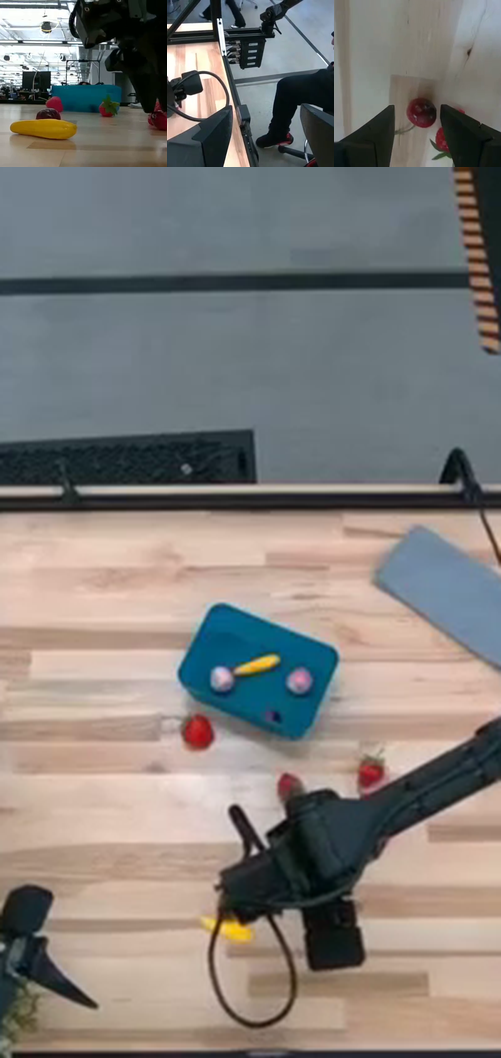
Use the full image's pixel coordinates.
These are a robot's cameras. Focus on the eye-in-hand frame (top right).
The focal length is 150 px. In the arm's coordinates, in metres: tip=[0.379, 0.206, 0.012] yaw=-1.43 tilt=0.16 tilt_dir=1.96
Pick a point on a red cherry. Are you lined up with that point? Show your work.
Red cherry: pixel (421, 111)
Going straight down, the gripper lands at: (418, 105)
Offset right in the picture ≈ 0.001 m
Offset up in the picture ≈ -0.004 m
Picture right, in the arm's axes = (cos(yaw), sin(yaw)) = (cos(-1.43), sin(-1.43)) = (0.140, -0.990)
Picture up, in the arm's axes = (-sin(yaw), cos(yaw)) = (0.990, 0.140)
Move = offset right · picture right + offset up · picture up = 0.001 · (0.140, -0.990) + (-0.004) · (0.990, 0.140) = (-0.004, -0.002) m
Goal = tip + move = (0.379, 0.206) + (-0.004, -0.002) = (0.375, 0.204) m
Distance to move = √((-0.004)² + (-0.002)²) = 0.004 m
Lined up (within 0.02 m)? 0.004 < 0.02, so yes
